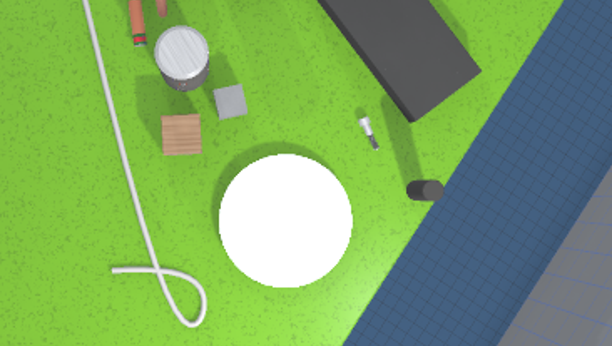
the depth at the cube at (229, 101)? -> around 108.5 centimetres
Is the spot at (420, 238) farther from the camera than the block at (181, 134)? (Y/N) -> Y
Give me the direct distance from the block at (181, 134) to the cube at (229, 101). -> around 6.4 centimetres
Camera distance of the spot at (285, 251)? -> around 111.6 centimetres
